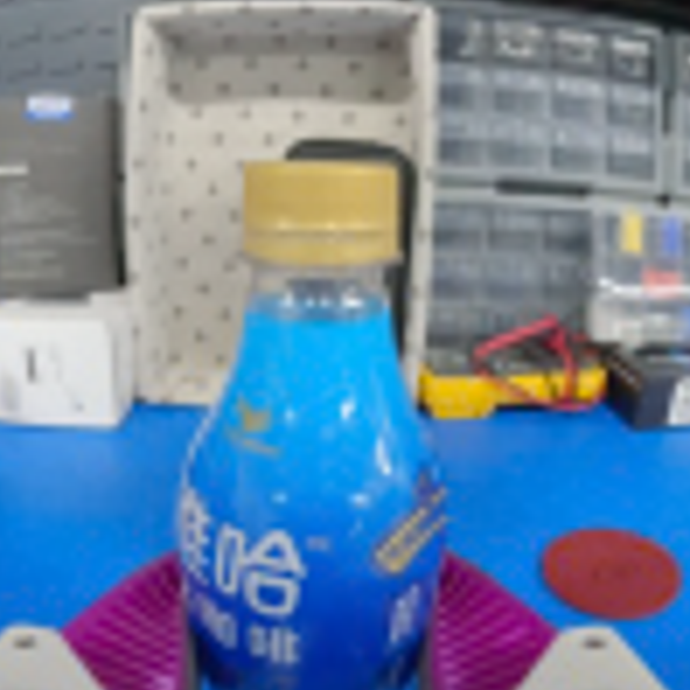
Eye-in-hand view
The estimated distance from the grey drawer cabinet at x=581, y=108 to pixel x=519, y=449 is 343 mm.
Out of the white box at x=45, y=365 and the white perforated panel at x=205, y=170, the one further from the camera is the white perforated panel.
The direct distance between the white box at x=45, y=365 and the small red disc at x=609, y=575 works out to 441 mm.
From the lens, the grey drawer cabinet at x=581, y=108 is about 549 mm away.
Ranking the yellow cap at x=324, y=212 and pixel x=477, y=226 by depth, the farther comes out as pixel x=477, y=226.
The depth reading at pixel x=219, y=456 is 99 mm.
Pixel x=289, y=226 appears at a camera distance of 92 mm.
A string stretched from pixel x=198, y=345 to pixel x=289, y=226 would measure 519 mm.
